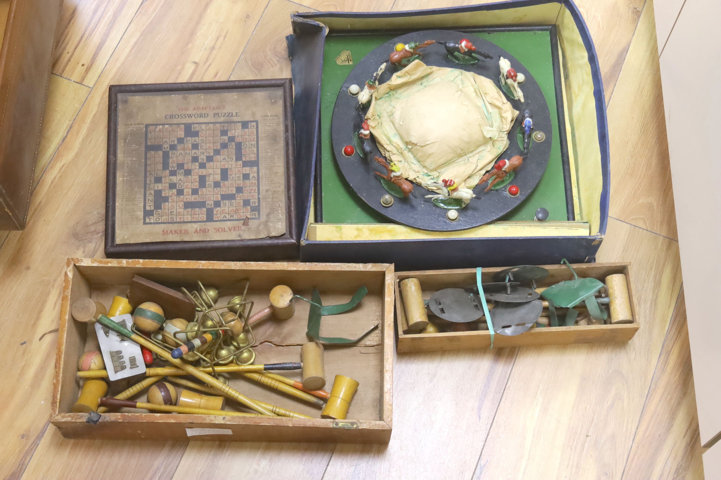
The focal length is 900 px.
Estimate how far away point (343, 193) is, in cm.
113.7
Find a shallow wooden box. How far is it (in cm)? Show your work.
Pixel: (261, 281)
Endpoints: (59, 350), (391, 350)
Size in pixels = 391 − 59 = 332 px
True size ≈ 39.3 cm
Distance from the camera = focal length × true size / size in pixels = 900 × 39.3 / 332 = 106.5 cm
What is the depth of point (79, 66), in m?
1.246
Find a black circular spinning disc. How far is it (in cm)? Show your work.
Pixel: (422, 205)
Endpoints: (331, 127), (549, 147)
Size in pixels = √((549 − 331)² + (147 − 127)²) = 219 px
True size ≈ 27.3 cm
Distance from the camera = focal length × true size / size in pixels = 900 × 27.3 / 219 = 112.2 cm
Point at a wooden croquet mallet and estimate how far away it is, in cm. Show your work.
Pixel: (202, 368)
Endpoints: (77, 375), (302, 364)
Size in pixels = √((302 − 77)² + (375 − 364)²) = 225 px
True size ≈ 26.4 cm
Distance from the camera = focal length × true size / size in pixels = 900 × 26.4 / 225 = 105.6 cm
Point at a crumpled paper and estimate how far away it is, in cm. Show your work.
Pixel: (440, 124)
Endpoints: (368, 109), (507, 138)
Size in pixels = √((507 − 368)² + (138 − 109)²) = 142 px
True size ≈ 17.5 cm
Distance from the camera = focal length × true size / size in pixels = 900 × 17.5 / 142 = 110.9 cm
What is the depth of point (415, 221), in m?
1.097
